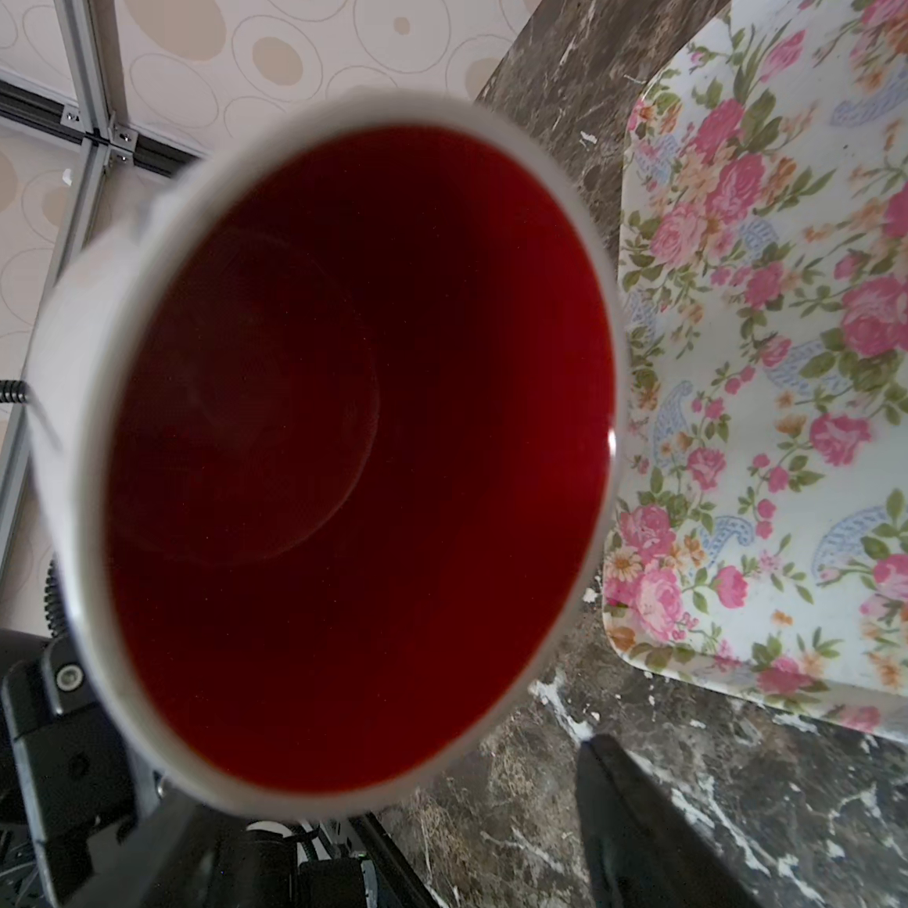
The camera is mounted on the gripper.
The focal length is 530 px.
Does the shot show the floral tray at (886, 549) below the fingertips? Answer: No
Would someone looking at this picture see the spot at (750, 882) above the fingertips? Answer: No
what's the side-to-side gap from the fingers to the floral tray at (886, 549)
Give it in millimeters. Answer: Right 155 millimeters
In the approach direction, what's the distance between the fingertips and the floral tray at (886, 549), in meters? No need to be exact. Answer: 0.08 meters
